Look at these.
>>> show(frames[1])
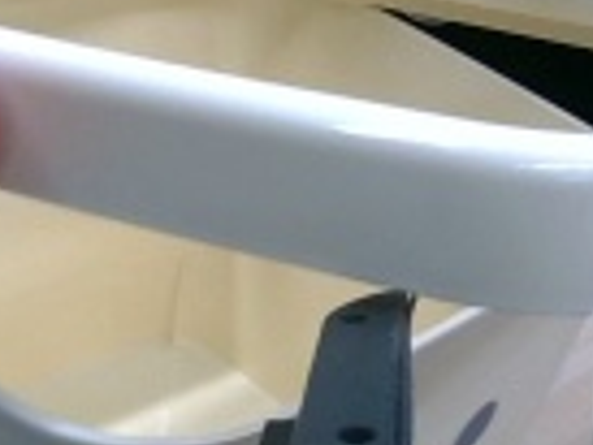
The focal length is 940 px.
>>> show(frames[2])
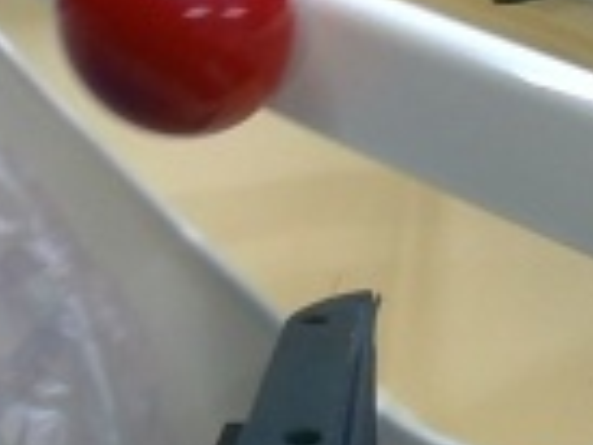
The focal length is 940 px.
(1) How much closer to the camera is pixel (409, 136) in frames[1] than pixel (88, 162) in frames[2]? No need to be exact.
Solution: 0.06 metres
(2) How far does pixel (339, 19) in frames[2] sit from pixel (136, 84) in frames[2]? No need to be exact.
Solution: 0.03 metres
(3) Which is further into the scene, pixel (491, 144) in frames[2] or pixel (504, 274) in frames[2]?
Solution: pixel (504, 274) in frames[2]
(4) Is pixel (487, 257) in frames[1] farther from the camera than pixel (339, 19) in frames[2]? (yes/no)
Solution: no
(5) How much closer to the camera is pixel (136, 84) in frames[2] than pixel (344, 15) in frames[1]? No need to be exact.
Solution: 0.14 metres
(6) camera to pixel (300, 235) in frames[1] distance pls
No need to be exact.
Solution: 0.11 metres
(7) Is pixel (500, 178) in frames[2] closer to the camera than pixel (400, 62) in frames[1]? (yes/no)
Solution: yes
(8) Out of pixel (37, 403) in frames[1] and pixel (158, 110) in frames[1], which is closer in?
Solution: pixel (158, 110) in frames[1]
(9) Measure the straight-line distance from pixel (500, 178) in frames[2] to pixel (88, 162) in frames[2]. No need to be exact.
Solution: 0.07 metres
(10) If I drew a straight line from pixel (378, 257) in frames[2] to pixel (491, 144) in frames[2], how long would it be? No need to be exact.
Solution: 0.20 metres
